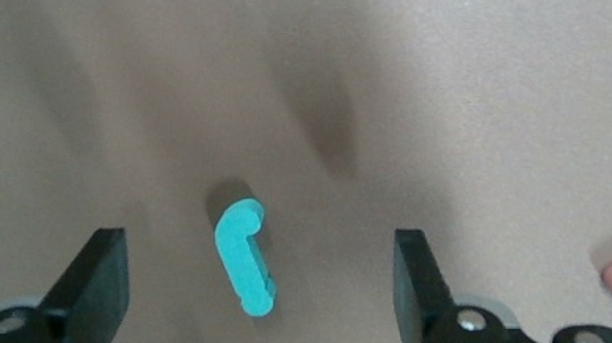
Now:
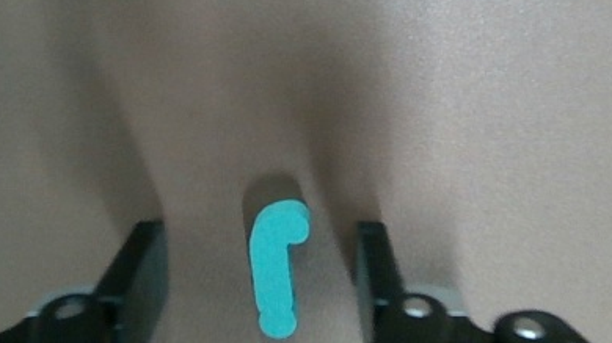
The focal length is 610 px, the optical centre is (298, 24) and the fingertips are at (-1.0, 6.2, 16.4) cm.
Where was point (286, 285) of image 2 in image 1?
[257, 270]
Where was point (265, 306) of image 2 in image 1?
[243, 291]
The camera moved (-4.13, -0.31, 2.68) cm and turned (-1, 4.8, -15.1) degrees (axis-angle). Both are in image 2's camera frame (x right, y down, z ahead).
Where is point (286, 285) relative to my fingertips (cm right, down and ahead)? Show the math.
Same point in image 1: (257, 270)
Lens distortion: small
With the camera's turn undone = (257, 270) rotated by (1, -4.8, 15.1) degrees = (144, 235)
Disparity in x = 144 − 286 = -142 px
Pixels from centre = 144 − 298 = -154 px
Depth = (focal length × move right − pixels from centre × move ahead) / disparity = (610 × (-4.13) − (-154) × 2.68) / (-142) = (-2519.3 − (-412.72)) / (-142) = -2106.58 / (-142) = 14.8 cm
Right of the camera = (x − centre x) × depth / focal length = (286 − 298) × 14.8 / 610 = -0.3 cm
Down from the camera = (y − centre y) × depth / focal length = (285 − 24) × 14.8 / 610 = 6.3 cm
Offset = (right, down, depth) − fingertips = (-0.3, 6.3, 14.8) − (-1.0, 6.2, 16.4) = (0.7, 0.1, -1.6) cm
Would closing now pinch that exact spot? yes
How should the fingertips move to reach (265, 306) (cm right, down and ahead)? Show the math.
Same point in image 1: (243, 291)
Lens distortion: small
With the camera's turn undone = (243, 291) rotated by (1, -4.8, 15.1) degrees = (125, 252)
Disparity in x = 125 − 265 = -140 px
Pixels from centre = 125 − 298 = -173 px
Depth = (focal length × move right − pixels from centre × move ahead) / disparity = (610 × (-4.13) − (-173) × 2.68) / (-140) = (-2519.3 − (-463.64)) / (-140) = -2055.66 / (-140) = 14.7 cm
Right of the camera = (x − centre x) × depth / focal length = (265 − 298) × 14.7 / 610 = -0.8 cm
Down from the camera = (y − centre y) × depth / focal length = (306 − 24) × 14.7 / 610 = 6.8 cm
Offset = (right, down, depth) − fingertips = (-0.8, 6.8, 14.7) − (-1.0, 6.2, 16.4) = (0.2, 0.6, -1.7) cm
Would closing now pinch that exact spot? yes
